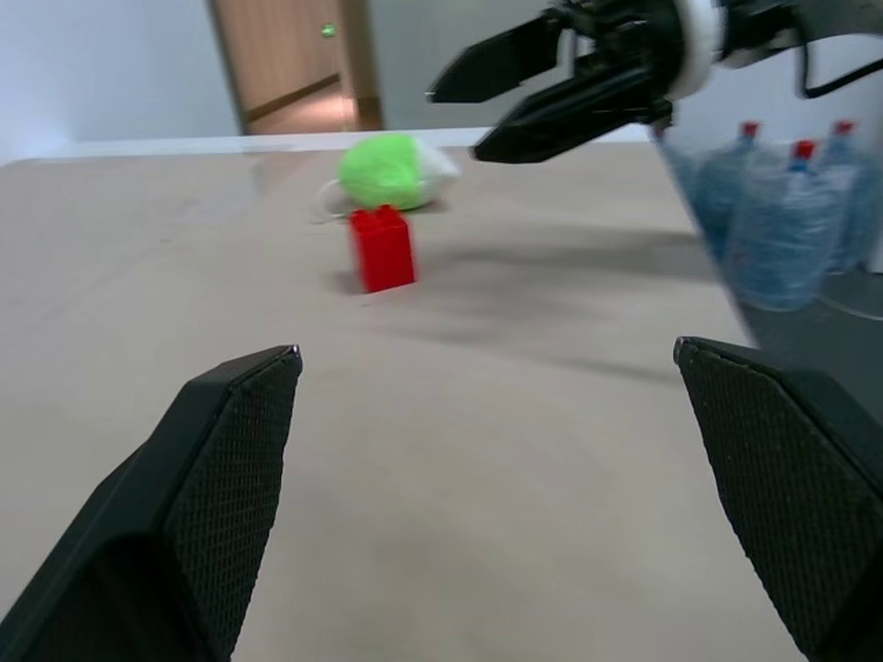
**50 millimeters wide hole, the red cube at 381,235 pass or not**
Yes.

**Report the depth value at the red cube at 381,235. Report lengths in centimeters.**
About 29.8 centimeters.

